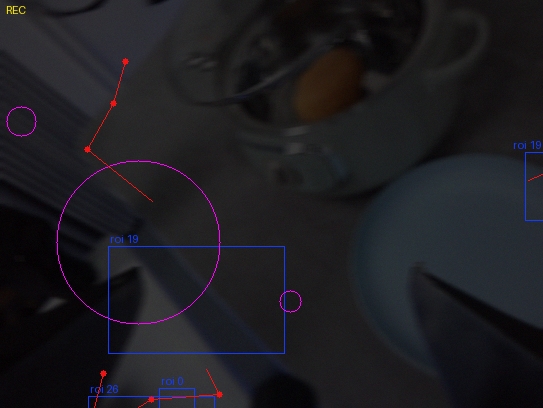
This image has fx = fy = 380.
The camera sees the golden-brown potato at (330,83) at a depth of 39.2 cm.
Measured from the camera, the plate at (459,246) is 35.6 cm away.
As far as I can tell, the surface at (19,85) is 123.8 cm from the camera.
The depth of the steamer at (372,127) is 33.5 cm.
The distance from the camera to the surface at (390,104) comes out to 32.4 cm.
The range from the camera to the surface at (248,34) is 45.9 cm.
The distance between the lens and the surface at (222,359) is 42.0 cm.
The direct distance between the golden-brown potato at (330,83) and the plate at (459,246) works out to 20.2 cm.
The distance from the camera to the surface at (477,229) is 35.6 cm.
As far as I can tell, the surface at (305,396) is 17.9 cm from the camera.
